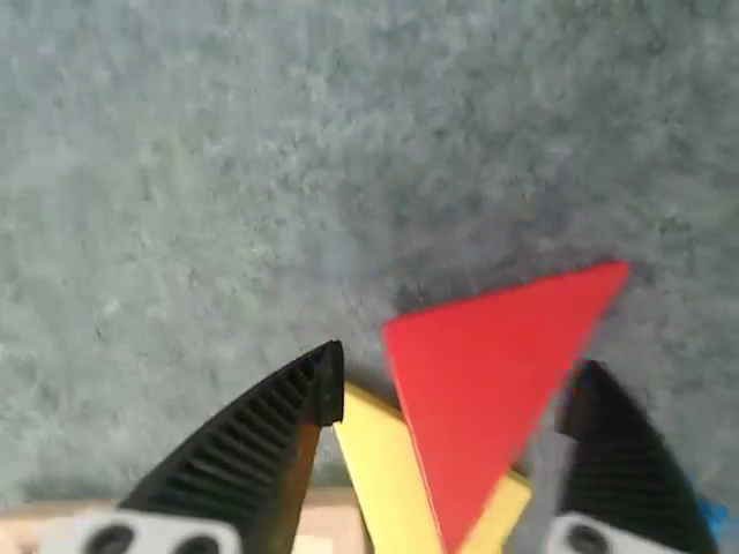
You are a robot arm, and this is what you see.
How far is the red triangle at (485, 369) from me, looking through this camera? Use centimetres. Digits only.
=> 15.0
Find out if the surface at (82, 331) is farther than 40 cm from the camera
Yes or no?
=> no
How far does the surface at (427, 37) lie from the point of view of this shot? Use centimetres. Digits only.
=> 14.2
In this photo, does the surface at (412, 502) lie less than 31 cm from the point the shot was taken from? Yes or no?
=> yes
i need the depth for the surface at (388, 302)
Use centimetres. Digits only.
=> 15.6
